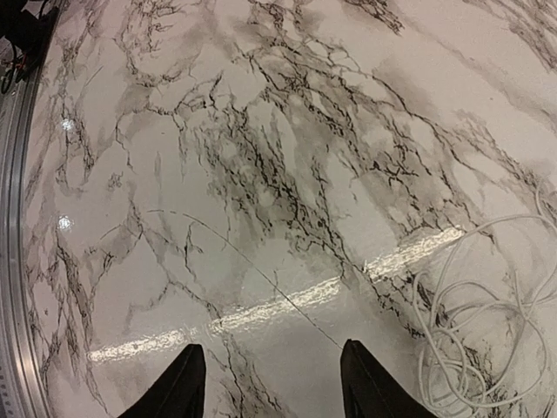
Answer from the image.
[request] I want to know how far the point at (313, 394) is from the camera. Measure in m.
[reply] ~0.13 m
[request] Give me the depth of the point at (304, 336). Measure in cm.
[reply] ~14 cm
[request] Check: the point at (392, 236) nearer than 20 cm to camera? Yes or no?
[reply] Yes
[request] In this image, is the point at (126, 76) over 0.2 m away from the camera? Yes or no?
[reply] Yes
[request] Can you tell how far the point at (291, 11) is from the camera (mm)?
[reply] ~207 mm
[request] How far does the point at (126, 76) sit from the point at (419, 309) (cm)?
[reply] ~29 cm
